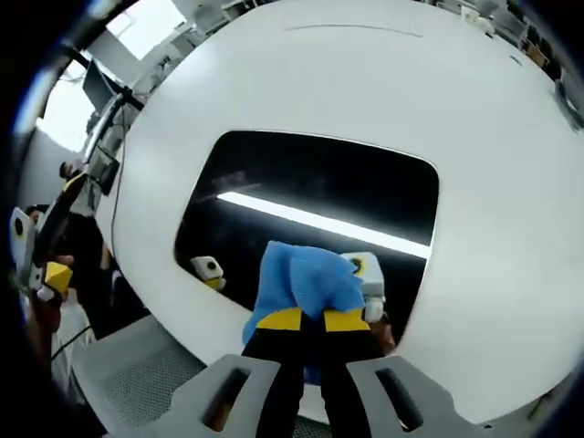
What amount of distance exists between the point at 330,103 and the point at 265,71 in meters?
0.141

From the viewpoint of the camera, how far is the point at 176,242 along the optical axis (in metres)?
0.178

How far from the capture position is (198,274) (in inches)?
6.33

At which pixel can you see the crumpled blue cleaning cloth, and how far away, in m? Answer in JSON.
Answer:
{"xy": [306, 277], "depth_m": 0.103}

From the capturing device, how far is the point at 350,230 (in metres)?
0.136

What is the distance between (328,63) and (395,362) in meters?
0.305

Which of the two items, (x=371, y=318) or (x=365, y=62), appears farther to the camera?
(x=365, y=62)

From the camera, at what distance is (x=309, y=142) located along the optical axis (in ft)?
0.532

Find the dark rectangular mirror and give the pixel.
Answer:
(309,192)

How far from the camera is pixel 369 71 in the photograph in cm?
17.5

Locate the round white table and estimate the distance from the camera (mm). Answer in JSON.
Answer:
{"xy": [275, 82], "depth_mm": 205}

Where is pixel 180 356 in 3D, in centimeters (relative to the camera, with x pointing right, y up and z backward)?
(-14.7, -15.9, -15.2)

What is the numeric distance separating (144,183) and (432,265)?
393 mm

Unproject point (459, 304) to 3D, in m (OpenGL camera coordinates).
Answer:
(0.123, -0.064, -0.105)

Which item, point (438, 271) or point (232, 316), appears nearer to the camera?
point (438, 271)

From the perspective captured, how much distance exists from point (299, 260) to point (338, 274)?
2.4 cm

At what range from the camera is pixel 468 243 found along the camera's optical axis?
0.113 m

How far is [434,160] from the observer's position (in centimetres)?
13.5

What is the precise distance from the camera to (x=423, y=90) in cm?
15.2

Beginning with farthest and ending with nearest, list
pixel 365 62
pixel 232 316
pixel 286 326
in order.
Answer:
pixel 365 62 > pixel 232 316 > pixel 286 326
